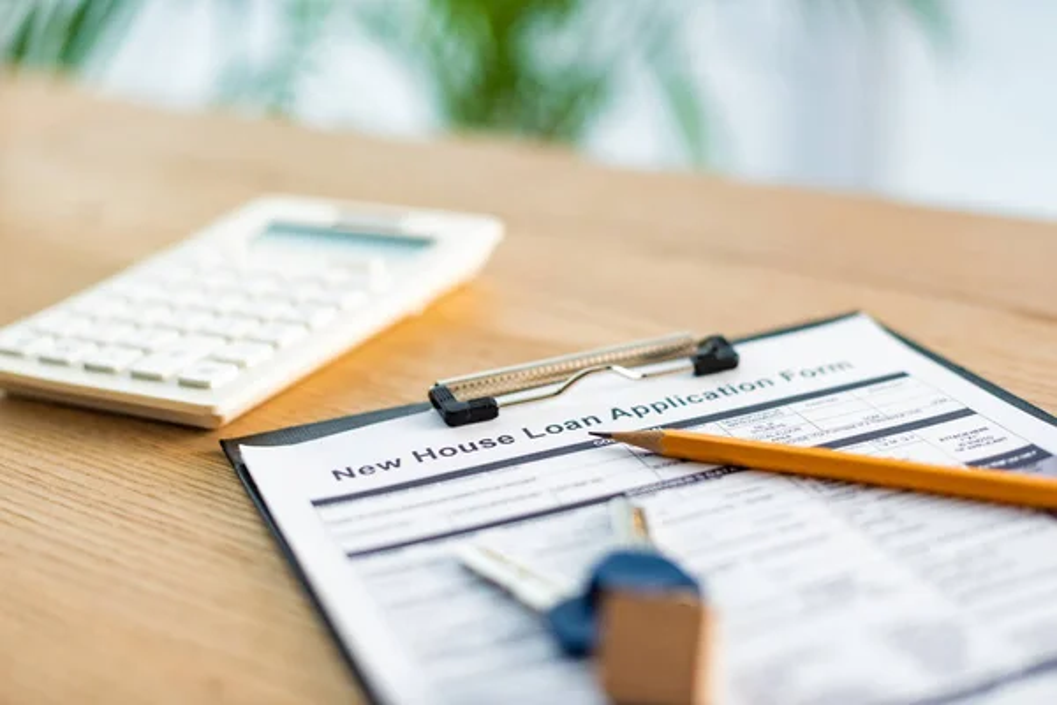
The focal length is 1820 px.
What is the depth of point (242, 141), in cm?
82.9
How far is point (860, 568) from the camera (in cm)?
43.0
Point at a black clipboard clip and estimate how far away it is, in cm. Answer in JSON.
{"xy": [571, 372], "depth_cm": 53.3}
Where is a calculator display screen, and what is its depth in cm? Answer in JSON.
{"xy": [339, 242], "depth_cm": 62.2}
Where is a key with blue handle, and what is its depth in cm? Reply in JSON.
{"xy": [601, 580], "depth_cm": 38.4}
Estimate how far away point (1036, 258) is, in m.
0.646
